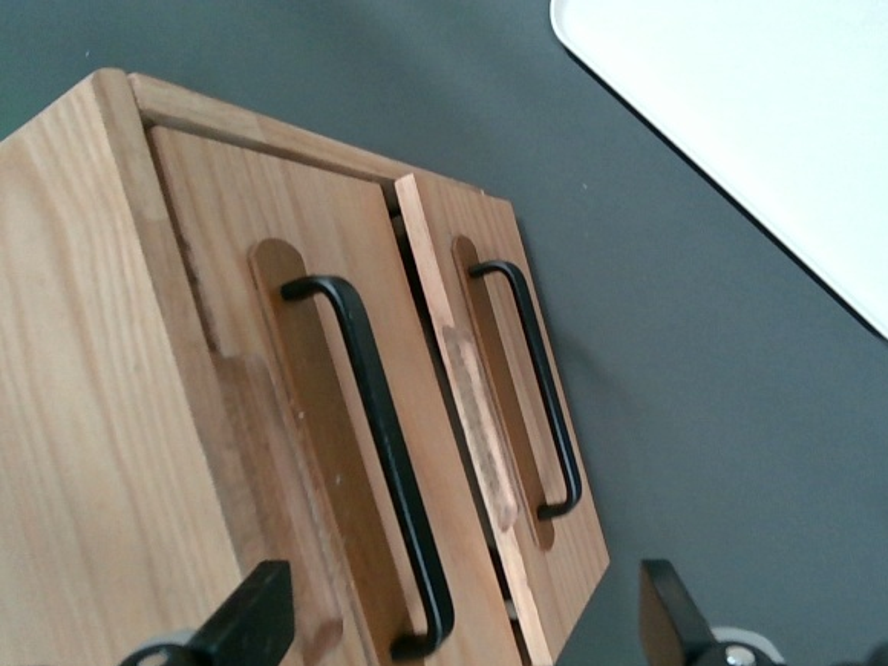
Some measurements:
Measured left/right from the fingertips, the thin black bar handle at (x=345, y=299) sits 5.2 cm to the left.
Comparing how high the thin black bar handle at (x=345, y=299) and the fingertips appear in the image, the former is higher.
